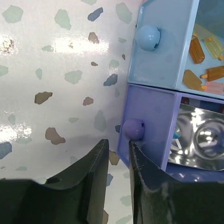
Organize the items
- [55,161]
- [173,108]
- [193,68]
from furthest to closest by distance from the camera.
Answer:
[193,68], [55,161], [173,108]

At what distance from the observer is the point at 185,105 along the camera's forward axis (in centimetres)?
17.2

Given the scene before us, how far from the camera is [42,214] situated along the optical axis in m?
0.047

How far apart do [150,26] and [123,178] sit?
151mm

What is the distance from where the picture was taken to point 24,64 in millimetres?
148

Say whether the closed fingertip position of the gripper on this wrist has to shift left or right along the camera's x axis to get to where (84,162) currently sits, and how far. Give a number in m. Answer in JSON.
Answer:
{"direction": "left", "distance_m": 0.020}

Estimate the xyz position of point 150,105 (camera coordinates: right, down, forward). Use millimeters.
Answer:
(29, -5, 135)

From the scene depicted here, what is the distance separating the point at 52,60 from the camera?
0.154 m

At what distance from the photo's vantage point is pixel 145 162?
92 millimetres

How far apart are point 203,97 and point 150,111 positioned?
0.038 metres

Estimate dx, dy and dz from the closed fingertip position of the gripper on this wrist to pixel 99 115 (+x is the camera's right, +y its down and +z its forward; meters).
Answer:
(-0.017, -0.022, 0.027)

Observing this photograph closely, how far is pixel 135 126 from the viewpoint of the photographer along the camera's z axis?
142 mm

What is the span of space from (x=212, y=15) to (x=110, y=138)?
15.0 cm

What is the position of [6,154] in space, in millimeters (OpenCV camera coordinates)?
(-87, 35, 156)

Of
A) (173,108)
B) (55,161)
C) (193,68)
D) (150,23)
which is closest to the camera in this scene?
(173,108)

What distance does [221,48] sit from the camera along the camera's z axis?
0.668ft

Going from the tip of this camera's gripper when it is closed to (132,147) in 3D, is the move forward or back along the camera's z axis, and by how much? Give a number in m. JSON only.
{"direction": "back", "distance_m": 0.027}

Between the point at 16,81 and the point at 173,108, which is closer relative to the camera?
the point at 173,108

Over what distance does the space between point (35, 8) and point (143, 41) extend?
0.086 m

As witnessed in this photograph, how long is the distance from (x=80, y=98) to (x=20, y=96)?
4.8cm

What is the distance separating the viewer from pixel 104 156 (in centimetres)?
13.0

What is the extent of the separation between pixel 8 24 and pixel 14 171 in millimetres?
117

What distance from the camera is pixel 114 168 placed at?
0.192 meters

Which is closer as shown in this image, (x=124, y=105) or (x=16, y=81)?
(x=16, y=81)

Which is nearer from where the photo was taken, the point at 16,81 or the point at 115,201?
the point at 16,81

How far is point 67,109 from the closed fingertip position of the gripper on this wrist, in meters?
0.055

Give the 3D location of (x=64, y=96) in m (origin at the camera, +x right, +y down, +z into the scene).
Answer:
(-0.040, -0.013, 0.163)
